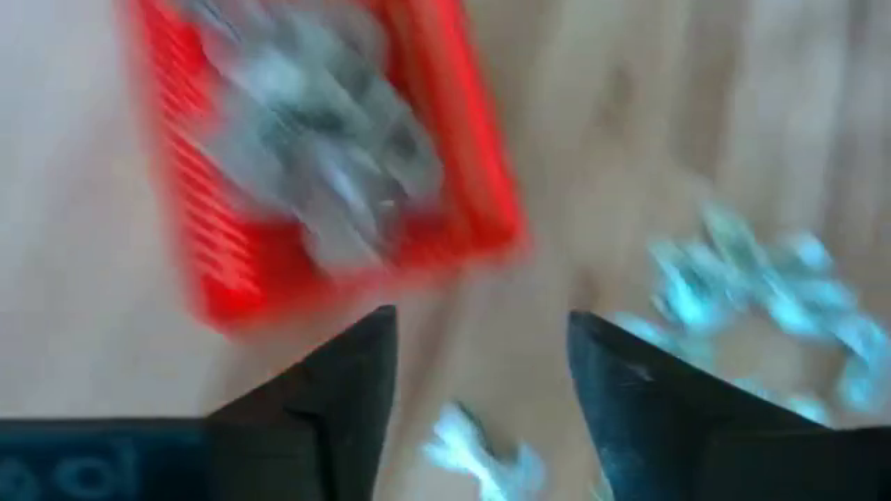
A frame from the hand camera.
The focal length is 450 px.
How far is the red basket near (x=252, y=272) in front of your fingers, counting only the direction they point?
The red basket near (x=252, y=272) is 0.067 m ahead.
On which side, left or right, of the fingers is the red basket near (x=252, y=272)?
Left, I think.
